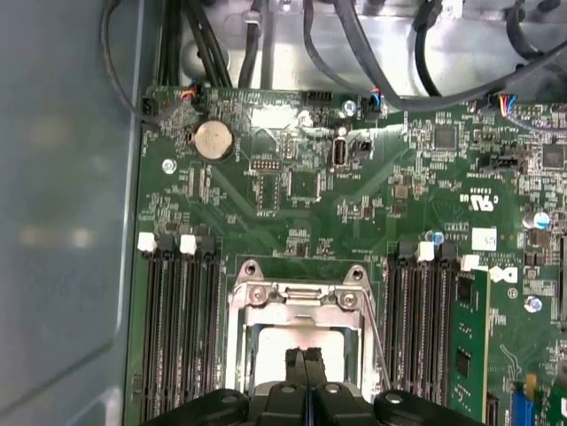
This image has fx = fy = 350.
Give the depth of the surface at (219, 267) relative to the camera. Roughly 18.3 centimeters.
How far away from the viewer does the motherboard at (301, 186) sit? Roughly 18.6 centimeters.
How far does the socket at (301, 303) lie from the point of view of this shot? Roughly 17.7 centimeters.
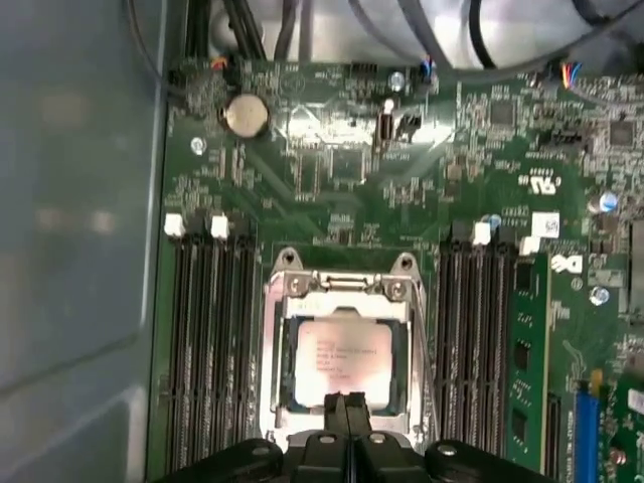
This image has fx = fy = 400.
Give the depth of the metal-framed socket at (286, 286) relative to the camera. Roughly 18.4 centimeters.
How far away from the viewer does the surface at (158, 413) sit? Roughly 18.6 centimeters.
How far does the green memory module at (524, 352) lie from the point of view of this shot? Roughly 16.8 centimeters.
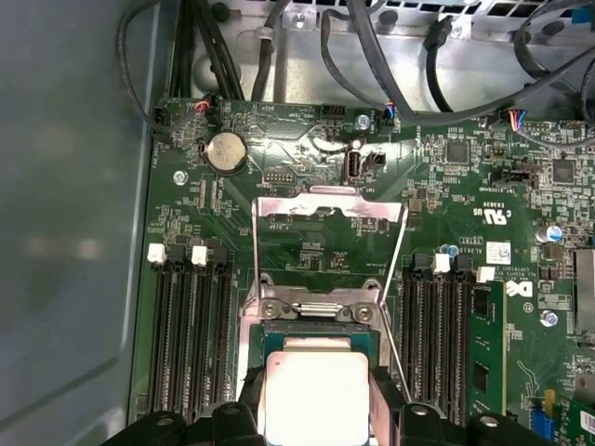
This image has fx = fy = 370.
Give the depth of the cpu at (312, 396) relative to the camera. Roughly 14.5 centimeters.
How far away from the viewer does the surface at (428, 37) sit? Roughly 21.0 centimeters.
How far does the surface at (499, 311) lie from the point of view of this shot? Roughly 15.8 centimeters.
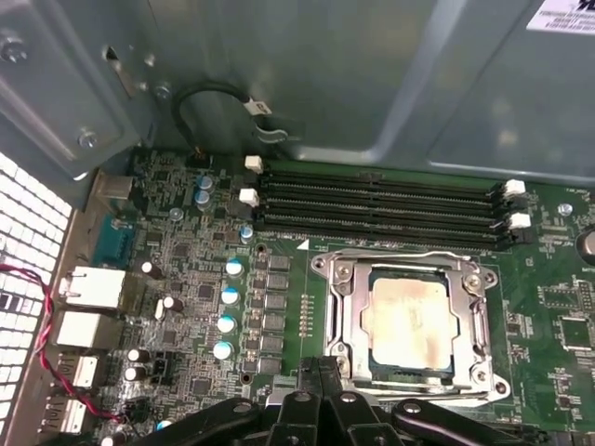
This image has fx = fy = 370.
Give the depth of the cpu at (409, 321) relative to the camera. Roughly 18.3 centimeters.
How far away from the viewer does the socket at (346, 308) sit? Roughly 18.6 centimeters.
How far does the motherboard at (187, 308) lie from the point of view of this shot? Roughly 18.8 centimeters.
